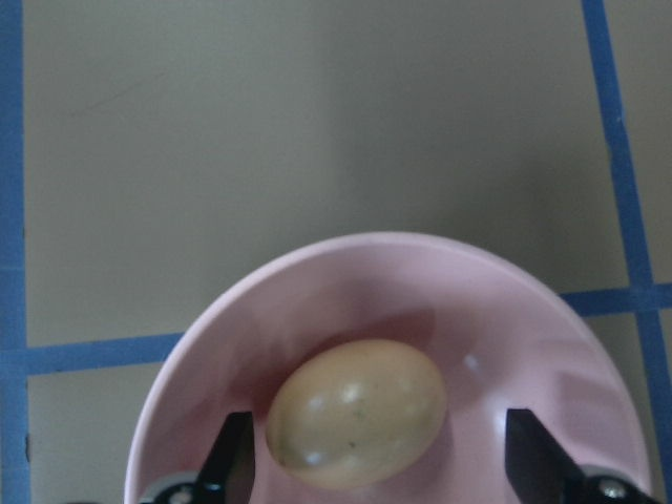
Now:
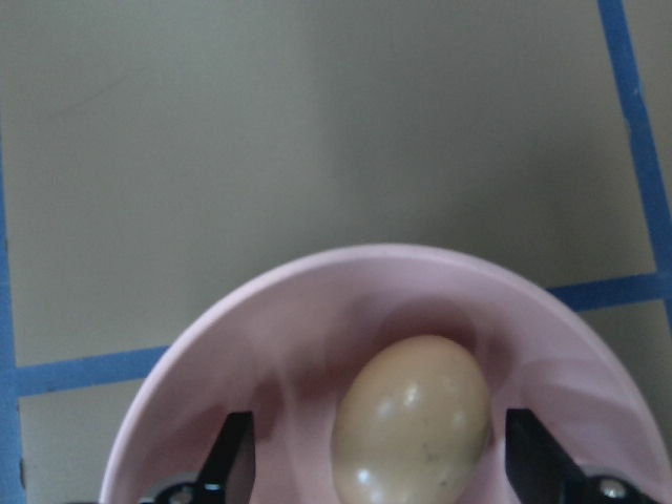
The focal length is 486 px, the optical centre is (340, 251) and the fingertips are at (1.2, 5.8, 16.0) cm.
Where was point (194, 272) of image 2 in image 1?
[201, 264]
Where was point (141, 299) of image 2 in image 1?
[149, 289]
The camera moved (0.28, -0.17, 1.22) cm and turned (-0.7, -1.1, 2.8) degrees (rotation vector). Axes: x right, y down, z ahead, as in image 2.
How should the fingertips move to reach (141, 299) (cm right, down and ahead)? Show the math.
Same point in image 1: (149, 289)
Lens distortion: small
With the camera's turn undone = (149, 289) rotated by (0.7, 1.1, -2.8) degrees = (162, 292)
Disparity in x = 162 − 141 = 21 px
Pixels from centre = 162 − 340 = -178 px
Depth = (focal length × move right − pixels from centre × move ahead) / disparity = (486 × 0.28 − (-178) × 1.22) / 21 = (136.08 − (-217.16)) / 21 = 353.24 / 21 = 16.8 cm
Right of the camera = (x − centre x) × depth / focal length = (141 − 340) × 16.8 / 486 = -6.9 cm
Down from the camera = (y − centre y) × depth / focal length = (299 − 251) × 16.8 / 486 = 1.7 cm
From the fingertips = (right, down, depth) − fingertips = (-6.9, 1.7, 16.8) − (1.2, 5.8, 16.0) = (-8.1, -4.1, 0.8) cm
If I closed now, would that point be between the fingertips? no
